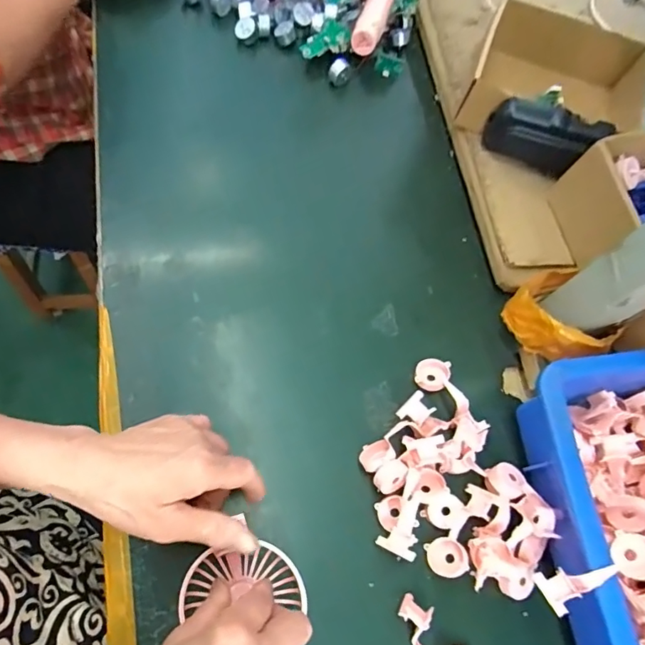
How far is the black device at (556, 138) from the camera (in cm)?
46.3
